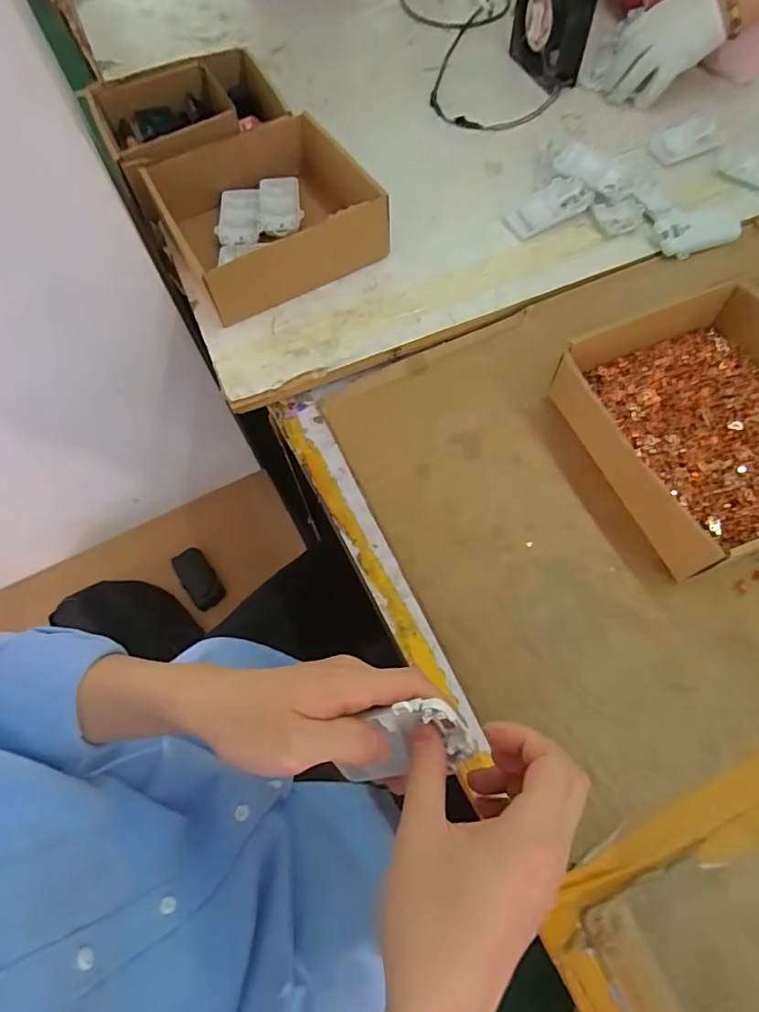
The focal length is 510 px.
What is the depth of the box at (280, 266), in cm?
56.5
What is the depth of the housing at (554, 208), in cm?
57.6
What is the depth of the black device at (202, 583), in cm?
86.2
